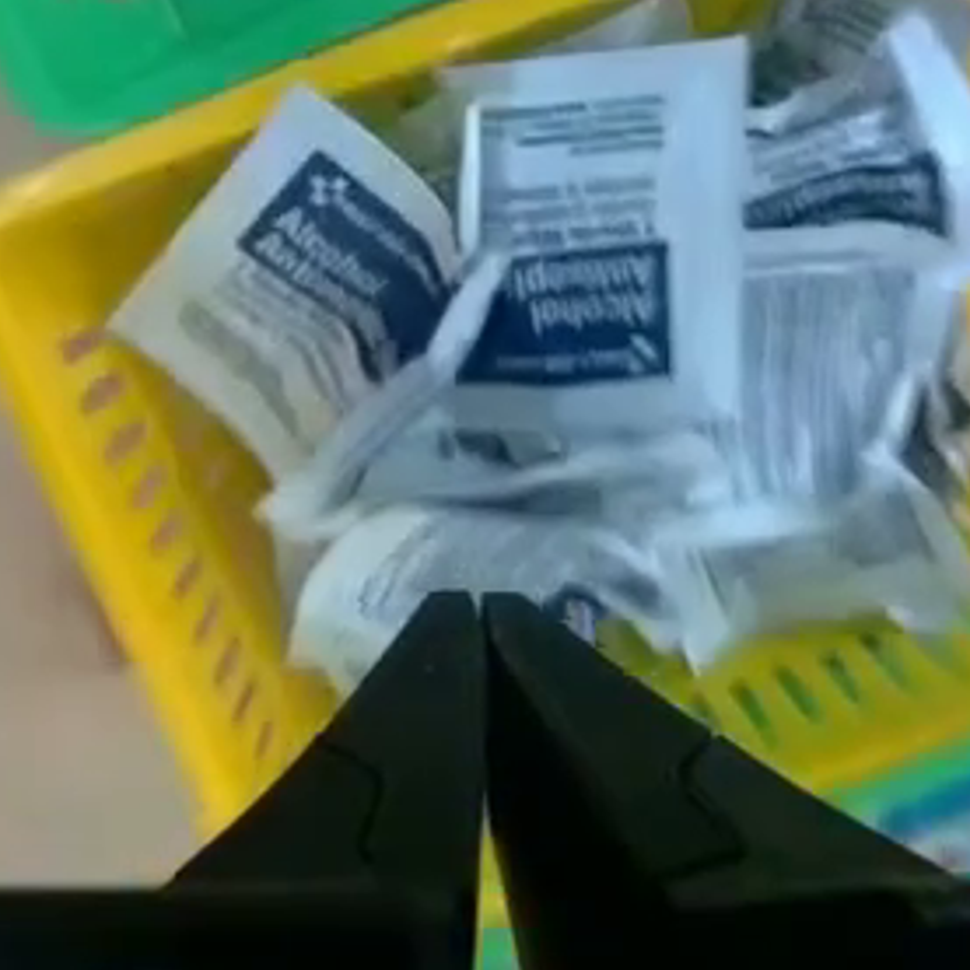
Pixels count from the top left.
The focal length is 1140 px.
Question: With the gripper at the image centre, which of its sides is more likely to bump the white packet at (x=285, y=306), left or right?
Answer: left

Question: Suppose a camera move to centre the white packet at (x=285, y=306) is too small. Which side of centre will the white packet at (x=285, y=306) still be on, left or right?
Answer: left

